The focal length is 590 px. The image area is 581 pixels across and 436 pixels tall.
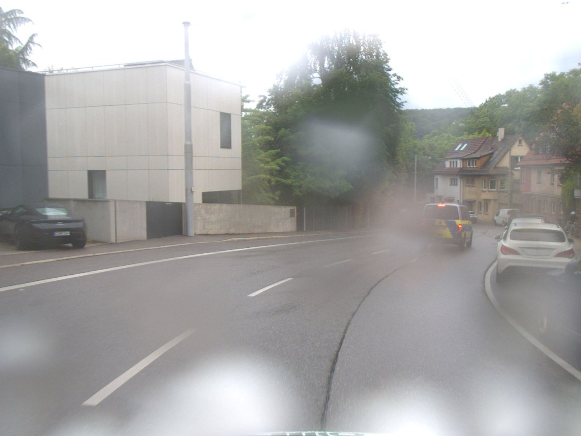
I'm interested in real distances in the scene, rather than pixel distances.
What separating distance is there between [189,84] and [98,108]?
5953 millimetres

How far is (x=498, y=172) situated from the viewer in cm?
7419

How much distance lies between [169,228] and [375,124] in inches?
785

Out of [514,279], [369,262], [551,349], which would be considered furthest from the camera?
[369,262]

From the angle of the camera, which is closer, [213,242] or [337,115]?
[213,242]

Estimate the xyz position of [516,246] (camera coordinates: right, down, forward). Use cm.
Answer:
(526, 63, 1367)

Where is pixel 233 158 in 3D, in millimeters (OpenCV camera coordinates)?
(-3085, -3085, 31802)

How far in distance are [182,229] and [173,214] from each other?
0.90 metres

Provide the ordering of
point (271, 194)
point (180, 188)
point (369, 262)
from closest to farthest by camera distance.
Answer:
1. point (369, 262)
2. point (180, 188)
3. point (271, 194)

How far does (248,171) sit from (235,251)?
16051mm

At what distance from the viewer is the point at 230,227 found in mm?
28180

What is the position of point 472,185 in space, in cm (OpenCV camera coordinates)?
(2485, -425, 7999)

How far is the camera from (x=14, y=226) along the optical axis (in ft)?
65.4

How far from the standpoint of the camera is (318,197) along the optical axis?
4006 cm

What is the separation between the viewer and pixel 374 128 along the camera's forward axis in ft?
131

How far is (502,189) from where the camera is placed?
74628 millimetres

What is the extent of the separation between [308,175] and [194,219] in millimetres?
13769

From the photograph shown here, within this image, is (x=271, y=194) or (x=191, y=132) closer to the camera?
(x=191, y=132)

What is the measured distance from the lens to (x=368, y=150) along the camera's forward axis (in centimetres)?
4033

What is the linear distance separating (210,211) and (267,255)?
8.19m

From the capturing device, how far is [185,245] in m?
21.4

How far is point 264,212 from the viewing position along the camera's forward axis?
3166 cm

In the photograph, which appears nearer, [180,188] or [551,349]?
[551,349]
